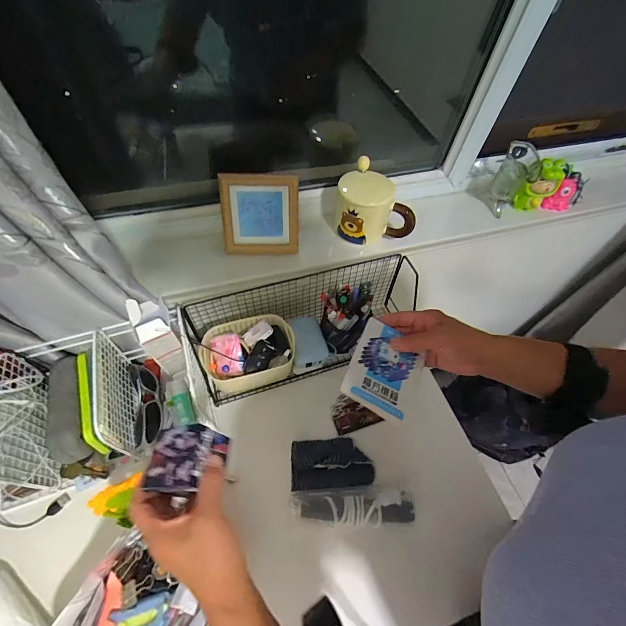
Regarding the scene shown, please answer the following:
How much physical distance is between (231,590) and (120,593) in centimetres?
23.2

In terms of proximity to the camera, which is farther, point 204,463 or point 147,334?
point 147,334

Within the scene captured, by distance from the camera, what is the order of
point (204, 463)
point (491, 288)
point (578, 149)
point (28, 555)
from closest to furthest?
1. point (204, 463)
2. point (28, 555)
3. point (578, 149)
4. point (491, 288)

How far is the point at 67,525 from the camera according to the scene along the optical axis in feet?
1.52

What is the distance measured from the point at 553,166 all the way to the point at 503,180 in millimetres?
78

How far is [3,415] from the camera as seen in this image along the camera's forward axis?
41.3cm

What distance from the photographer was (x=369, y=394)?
34.4 centimetres

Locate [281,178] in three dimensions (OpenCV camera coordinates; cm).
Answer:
(-4.6, -20.0, 48.0)

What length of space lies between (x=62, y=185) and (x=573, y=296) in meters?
1.32

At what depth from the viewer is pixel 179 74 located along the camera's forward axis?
3.531ft

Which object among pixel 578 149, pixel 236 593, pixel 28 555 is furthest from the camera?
pixel 578 149

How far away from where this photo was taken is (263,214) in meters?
0.52

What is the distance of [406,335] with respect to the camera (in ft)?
1.34

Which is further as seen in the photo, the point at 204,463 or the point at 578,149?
the point at 578,149

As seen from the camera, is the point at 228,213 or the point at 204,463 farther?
the point at 228,213

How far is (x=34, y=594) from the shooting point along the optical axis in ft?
1.40

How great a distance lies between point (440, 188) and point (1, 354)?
77.6cm

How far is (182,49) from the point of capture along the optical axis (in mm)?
939

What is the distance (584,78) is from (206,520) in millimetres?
907

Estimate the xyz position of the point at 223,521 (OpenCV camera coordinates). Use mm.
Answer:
(-78, 182, 283)

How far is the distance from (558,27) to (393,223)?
13.60 inches

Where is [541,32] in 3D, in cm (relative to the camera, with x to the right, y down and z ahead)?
(31.8, -39.0, 44.8)

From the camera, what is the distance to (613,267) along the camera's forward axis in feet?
3.04
